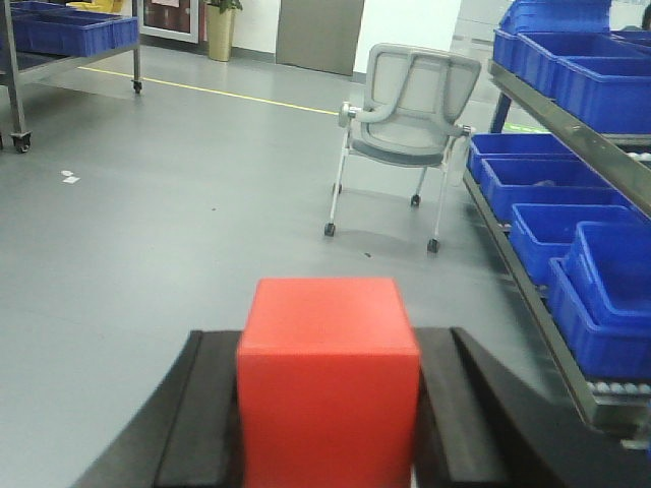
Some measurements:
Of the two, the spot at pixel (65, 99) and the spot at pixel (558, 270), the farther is the spot at pixel (65, 99).
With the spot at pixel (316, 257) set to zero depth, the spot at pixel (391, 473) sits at -1.94 meters.
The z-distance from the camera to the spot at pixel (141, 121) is 3.18 meters.
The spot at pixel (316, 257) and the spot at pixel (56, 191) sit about 1.20 meters from each other.
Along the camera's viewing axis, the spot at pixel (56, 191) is 2.24 meters out.
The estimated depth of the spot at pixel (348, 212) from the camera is 2.44 meters.
